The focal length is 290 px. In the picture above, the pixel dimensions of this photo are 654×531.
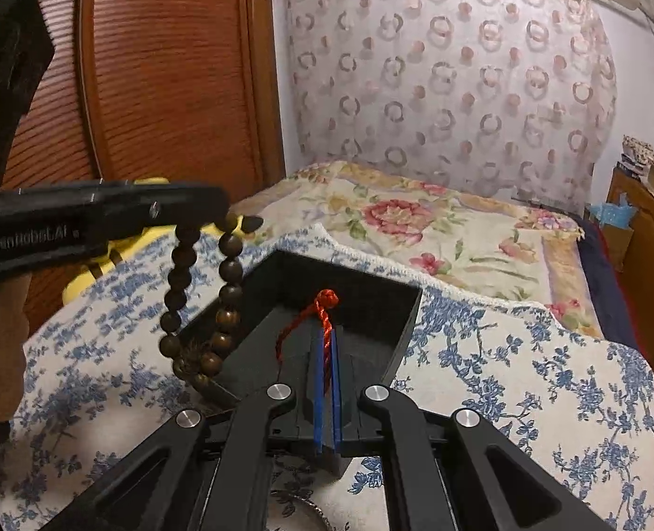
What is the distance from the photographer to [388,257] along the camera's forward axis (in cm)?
79.4

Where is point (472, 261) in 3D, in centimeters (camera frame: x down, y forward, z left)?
(-1.0, 77.4, -42.7)

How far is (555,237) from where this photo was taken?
83.3 centimetres

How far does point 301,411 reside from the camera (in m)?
0.075

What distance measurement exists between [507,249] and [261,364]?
884 mm

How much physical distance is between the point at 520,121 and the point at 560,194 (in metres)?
0.560

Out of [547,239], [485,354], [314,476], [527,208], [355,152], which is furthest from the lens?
[355,152]

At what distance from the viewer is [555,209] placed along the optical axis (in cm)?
147.7

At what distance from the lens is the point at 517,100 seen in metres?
1.280

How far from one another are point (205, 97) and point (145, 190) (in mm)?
1054

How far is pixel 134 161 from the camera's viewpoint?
0.706 m

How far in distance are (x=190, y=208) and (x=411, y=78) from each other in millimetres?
1938

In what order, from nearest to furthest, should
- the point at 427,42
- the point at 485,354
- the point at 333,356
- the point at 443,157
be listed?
the point at 333,356
the point at 485,354
the point at 427,42
the point at 443,157

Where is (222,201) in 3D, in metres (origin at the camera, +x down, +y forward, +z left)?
(-0.030, 0.130, 0.050)

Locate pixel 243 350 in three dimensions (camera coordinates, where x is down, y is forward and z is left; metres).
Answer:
(0.070, 0.226, 0.069)

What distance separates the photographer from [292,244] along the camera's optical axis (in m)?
0.735

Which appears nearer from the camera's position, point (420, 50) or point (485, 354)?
point (485, 354)

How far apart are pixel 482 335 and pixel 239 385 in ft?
0.672

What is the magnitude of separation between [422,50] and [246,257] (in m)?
1.843

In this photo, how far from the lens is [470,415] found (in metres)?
0.065

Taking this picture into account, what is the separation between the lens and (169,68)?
690 millimetres

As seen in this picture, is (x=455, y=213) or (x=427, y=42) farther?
(x=427, y=42)

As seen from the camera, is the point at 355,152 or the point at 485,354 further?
the point at 355,152
